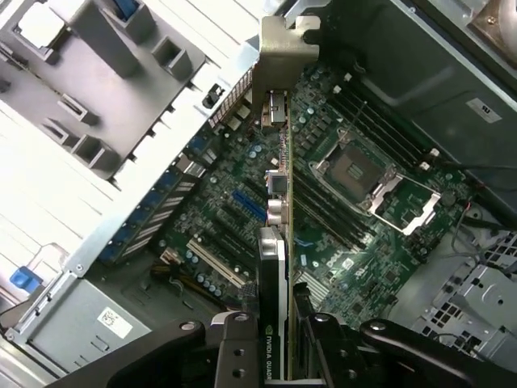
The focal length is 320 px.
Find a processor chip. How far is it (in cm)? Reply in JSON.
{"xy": [350, 170], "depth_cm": 40.0}
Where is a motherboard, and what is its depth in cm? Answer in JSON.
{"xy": [376, 205], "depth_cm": 39.1}
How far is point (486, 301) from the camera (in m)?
0.33
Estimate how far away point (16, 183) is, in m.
0.41
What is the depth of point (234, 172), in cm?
39.6
